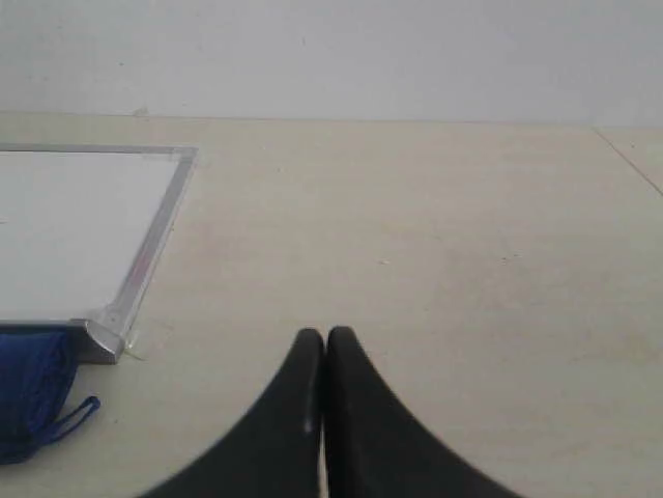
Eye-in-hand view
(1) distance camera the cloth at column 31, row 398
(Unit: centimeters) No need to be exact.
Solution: Approximately 28 centimeters.
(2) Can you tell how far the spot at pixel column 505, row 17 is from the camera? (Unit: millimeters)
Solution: Approximately 589 millimeters.
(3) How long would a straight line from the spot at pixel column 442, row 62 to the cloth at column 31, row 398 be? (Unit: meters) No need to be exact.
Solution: Approximately 0.54 meters.
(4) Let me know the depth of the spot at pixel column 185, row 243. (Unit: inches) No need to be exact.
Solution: Approximately 17 inches.
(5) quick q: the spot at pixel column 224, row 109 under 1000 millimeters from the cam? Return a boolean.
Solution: True
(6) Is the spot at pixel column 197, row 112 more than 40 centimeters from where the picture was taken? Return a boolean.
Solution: True
